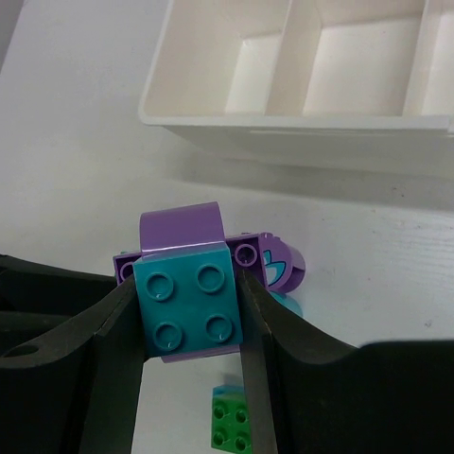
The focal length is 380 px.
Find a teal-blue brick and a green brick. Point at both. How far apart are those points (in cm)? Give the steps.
Teal-blue brick: pixel (187, 293), depth ≈ 11.9 cm
Green brick: pixel (231, 435), depth ≈ 23.6 cm
Gap across the image ≈ 11.3 cm
Depth gap = 23.6 - 11.9 = 11.7 cm
Straight-line distance = sqrt(gap across the image^2 + depth gap^2) = sqrt(11.3^2 + 11.7^2) = 16.3 cm
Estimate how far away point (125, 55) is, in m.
0.446
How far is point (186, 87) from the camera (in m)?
0.304
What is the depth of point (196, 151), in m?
0.360
